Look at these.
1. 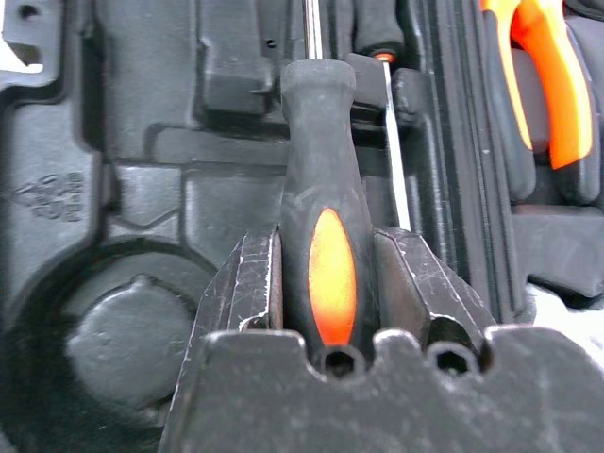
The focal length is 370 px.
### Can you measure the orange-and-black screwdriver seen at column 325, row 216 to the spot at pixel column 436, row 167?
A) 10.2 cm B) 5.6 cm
B) 5.6 cm

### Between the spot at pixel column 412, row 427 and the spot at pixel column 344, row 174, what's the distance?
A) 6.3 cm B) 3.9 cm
A) 6.3 cm

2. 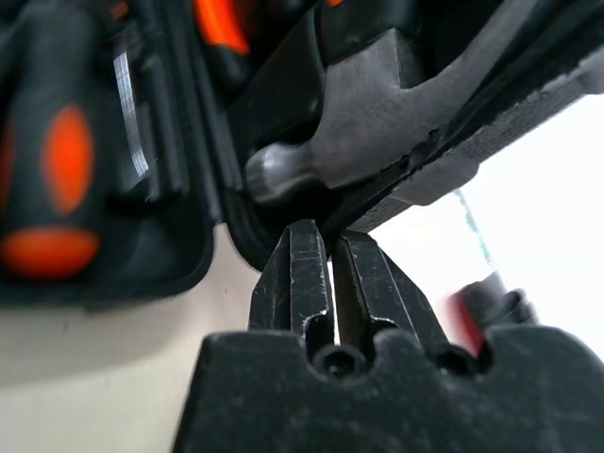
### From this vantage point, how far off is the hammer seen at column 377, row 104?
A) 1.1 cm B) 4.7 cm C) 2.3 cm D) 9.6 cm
D) 9.6 cm

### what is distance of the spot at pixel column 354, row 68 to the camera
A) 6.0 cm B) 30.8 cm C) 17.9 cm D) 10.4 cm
D) 10.4 cm

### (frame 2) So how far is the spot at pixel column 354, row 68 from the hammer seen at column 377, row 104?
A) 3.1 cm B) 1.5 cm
B) 1.5 cm

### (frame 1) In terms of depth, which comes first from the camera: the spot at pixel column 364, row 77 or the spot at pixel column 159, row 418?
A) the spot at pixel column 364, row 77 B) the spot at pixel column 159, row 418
B) the spot at pixel column 159, row 418

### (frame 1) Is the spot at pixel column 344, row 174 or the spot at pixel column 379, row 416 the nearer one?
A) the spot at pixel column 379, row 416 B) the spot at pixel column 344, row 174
A) the spot at pixel column 379, row 416

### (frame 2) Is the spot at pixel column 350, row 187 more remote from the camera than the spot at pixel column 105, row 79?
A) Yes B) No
B) No

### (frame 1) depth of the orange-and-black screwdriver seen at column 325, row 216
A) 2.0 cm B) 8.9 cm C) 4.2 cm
B) 8.9 cm

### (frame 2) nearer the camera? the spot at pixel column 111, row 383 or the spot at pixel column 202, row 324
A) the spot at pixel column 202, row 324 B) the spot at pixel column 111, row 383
B) the spot at pixel column 111, row 383

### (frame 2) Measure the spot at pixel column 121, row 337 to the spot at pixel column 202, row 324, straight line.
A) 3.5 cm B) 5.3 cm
A) 3.5 cm

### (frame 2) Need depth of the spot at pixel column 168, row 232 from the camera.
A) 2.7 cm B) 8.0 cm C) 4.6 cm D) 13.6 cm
D) 13.6 cm

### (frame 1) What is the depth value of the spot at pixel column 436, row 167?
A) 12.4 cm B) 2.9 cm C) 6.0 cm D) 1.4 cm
A) 12.4 cm

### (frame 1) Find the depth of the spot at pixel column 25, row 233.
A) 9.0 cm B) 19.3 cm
A) 9.0 cm

